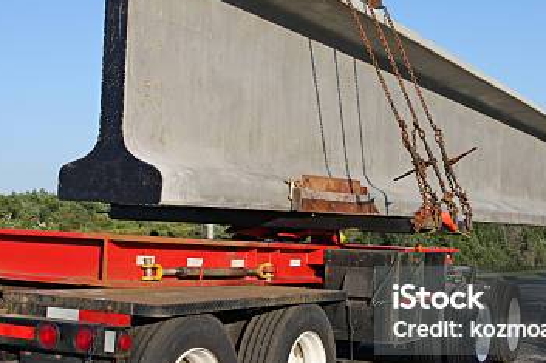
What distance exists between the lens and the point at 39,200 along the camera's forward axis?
85.7 ft

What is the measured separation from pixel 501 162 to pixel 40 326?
381 inches

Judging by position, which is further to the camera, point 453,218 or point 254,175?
point 453,218

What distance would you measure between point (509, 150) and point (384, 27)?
6017 mm

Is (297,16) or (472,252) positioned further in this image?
(472,252)

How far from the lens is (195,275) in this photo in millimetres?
6245

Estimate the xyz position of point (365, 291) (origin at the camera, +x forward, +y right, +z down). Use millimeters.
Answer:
(7930, 848, 1003)

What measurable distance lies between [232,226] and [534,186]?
7.72 meters

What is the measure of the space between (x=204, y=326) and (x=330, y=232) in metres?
4.09

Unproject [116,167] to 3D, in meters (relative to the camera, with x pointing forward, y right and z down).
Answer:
(5.67, -1.01, -0.09)

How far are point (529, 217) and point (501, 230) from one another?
27.3 m

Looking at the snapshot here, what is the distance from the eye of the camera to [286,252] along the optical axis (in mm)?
7692

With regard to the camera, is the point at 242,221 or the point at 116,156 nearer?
the point at 116,156

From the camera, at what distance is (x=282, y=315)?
20.2 ft

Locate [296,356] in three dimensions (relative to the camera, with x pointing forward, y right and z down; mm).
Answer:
(6585, 176, 1327)

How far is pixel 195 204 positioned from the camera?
590 cm

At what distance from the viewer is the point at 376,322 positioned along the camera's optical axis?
794 centimetres

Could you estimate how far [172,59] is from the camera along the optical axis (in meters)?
6.06

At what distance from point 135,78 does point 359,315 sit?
3.41m

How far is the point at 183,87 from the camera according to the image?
618cm

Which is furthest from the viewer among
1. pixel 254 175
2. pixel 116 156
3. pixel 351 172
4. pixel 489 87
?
pixel 489 87

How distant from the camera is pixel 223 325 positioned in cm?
572

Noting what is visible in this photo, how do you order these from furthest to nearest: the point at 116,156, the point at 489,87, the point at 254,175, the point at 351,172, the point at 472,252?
the point at 472,252 > the point at 489,87 > the point at 351,172 > the point at 254,175 > the point at 116,156
